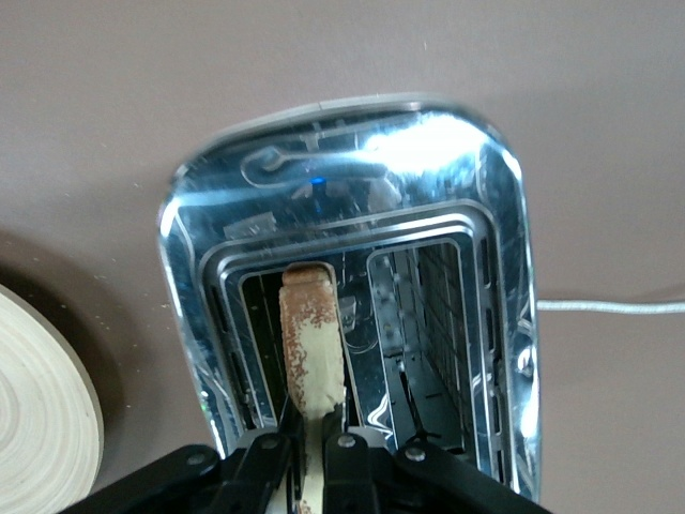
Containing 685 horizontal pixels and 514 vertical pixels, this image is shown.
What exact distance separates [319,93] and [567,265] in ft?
0.839

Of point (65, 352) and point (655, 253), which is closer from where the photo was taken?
point (65, 352)

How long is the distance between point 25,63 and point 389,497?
37.1 cm

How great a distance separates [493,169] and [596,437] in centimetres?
39.4

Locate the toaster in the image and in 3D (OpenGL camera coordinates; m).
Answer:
(450,161), at (0.038, 0.036, -0.151)

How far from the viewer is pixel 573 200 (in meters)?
0.345

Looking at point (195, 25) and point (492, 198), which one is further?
point (195, 25)

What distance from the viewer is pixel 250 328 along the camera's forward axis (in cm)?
17.3

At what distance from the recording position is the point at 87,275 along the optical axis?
1.133 ft

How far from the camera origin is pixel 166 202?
0.157 metres

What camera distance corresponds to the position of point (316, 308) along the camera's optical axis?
14.7 cm

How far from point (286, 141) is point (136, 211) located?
234mm

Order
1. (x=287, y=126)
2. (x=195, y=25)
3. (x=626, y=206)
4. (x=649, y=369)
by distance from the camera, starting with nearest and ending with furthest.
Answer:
(x=287, y=126) < (x=195, y=25) < (x=626, y=206) < (x=649, y=369)

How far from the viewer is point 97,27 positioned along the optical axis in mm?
294

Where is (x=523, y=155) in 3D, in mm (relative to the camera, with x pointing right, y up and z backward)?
(144, 83, -333)

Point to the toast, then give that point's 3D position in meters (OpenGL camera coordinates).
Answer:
[311,343], at (-0.011, -0.029, -0.143)

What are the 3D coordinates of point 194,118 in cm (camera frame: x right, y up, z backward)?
(-11.5, 10.7, -31.4)

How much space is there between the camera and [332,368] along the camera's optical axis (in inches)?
5.58

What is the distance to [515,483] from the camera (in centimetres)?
20.4
